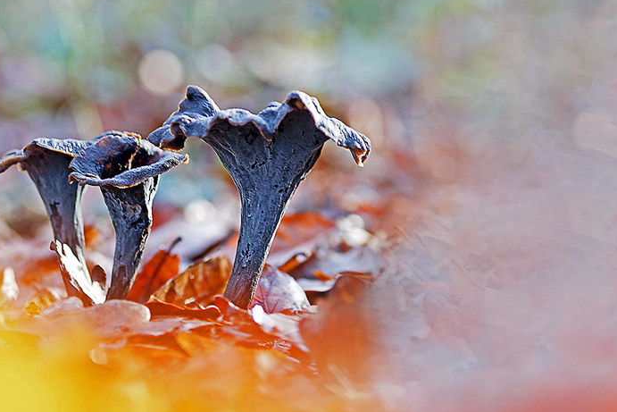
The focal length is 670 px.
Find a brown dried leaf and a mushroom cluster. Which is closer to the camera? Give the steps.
Brown dried leaf: pixel (195, 283), depth ≈ 28.0 cm
Mushroom cluster: pixel (141, 165), depth ≈ 24.9 cm
Comparison: 24.9 < 28.0
Answer: mushroom cluster
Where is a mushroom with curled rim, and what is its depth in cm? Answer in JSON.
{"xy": [260, 164], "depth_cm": 24.3}
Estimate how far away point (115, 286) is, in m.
0.264
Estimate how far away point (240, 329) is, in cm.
23.9
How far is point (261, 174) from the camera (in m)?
0.245
